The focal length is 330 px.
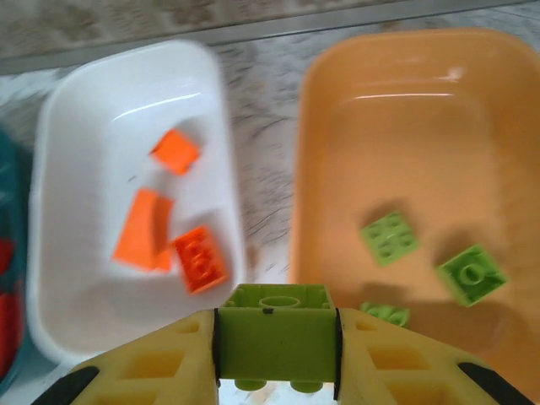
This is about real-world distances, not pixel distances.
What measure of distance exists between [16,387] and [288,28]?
16.93 inches

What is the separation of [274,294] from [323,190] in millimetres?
178

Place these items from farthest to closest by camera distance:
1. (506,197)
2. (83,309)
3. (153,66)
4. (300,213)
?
(153,66), (83,309), (506,197), (300,213)

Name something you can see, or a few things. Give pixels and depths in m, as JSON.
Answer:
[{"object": "orange bin", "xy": [422, 143], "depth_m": 0.276}, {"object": "light green plastic brick", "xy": [275, 325], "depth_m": 0.084}]

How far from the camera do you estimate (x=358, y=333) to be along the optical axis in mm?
75

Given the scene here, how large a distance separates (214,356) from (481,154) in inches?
10.57

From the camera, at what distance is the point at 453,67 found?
253 millimetres

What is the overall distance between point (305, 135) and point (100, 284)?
0.220 metres

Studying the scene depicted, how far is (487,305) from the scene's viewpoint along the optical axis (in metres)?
0.237

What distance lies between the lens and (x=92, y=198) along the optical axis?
12.11 inches

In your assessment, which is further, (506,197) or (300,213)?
(506,197)

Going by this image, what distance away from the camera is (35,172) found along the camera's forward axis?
29.0 cm

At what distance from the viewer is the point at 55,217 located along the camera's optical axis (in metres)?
0.266

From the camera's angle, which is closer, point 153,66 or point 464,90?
point 464,90

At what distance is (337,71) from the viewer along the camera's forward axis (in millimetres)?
255

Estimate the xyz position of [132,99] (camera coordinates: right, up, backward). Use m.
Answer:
(-0.137, 0.100, -0.318)

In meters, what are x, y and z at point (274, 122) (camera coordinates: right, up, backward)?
(0.002, 0.075, -0.311)

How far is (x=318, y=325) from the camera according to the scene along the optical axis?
0.274 ft
